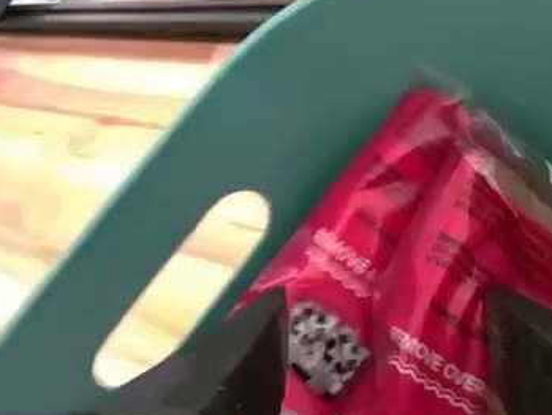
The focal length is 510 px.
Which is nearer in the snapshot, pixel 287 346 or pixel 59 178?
pixel 287 346

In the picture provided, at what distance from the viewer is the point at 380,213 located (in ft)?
0.41

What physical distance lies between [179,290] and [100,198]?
109 millimetres

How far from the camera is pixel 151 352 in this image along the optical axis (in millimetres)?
271

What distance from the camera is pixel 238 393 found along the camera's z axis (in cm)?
7.1

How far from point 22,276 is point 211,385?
332 millimetres

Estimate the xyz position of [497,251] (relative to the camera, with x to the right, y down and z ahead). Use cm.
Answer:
(5.1, 1.0, 11.3)

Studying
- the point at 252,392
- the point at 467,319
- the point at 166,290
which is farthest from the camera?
the point at 166,290

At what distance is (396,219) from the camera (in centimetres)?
12.3

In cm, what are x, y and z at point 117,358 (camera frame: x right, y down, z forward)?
(-8.2, 7.9, 28.1)

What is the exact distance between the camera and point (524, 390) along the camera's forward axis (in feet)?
0.27

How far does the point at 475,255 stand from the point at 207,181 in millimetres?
66

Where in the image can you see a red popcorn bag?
[427,277]

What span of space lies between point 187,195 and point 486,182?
71 mm

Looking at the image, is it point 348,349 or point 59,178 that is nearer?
point 348,349

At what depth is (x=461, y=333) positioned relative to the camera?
108 mm

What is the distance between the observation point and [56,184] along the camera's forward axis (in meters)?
0.39

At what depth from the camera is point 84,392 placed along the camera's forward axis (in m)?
0.14
